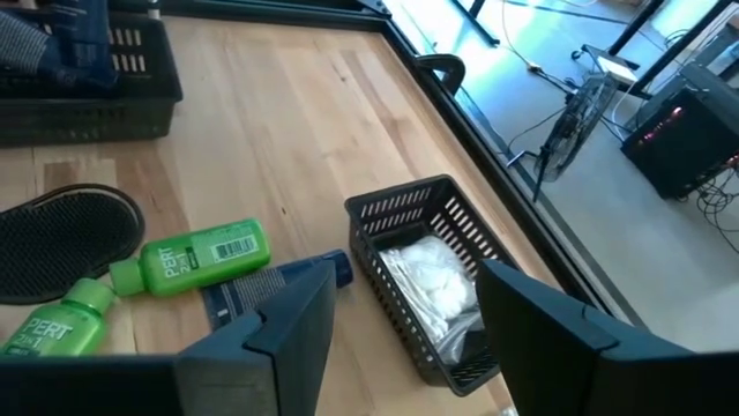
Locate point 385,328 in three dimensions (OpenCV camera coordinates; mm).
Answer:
(6, 92, 287)

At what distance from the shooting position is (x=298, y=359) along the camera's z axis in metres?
0.071

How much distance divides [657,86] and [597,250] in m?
2.062

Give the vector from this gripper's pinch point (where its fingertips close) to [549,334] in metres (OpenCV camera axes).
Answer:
(0.022, 0.005, -0.039)

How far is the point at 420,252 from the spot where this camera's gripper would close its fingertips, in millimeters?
208

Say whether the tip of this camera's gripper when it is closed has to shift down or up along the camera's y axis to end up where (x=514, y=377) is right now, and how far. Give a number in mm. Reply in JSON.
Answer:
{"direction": "down", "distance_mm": 20}

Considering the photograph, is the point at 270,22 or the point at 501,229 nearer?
the point at 501,229

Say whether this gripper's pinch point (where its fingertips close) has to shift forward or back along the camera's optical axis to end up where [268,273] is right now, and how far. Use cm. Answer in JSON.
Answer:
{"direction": "forward", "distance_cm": 15.8}

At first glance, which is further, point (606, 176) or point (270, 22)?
point (606, 176)

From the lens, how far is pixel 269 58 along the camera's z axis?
1.464 ft

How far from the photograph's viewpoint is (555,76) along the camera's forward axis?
9.161 feet

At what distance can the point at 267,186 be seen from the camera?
33.2cm

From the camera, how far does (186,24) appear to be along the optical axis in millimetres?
432

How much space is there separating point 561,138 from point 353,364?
5.403 feet

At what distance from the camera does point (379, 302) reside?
0.298 metres

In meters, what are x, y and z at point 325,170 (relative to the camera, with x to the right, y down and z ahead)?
(-0.051, -0.037, 0.367)

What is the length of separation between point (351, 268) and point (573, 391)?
0.226 meters

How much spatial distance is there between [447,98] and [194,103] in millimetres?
305

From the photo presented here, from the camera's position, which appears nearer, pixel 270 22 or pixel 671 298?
pixel 270 22

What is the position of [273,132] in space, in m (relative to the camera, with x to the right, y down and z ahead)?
(-0.104, -0.076, 0.375)

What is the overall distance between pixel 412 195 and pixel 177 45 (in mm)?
310

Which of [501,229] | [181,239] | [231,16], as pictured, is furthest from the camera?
[231,16]

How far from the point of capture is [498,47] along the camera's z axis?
2.812m

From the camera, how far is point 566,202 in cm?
192.0

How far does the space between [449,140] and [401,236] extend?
0.180 metres

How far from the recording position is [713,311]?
5.864 ft

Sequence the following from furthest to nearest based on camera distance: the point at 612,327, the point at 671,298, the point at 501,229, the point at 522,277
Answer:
the point at 671,298
the point at 501,229
the point at 522,277
the point at 612,327
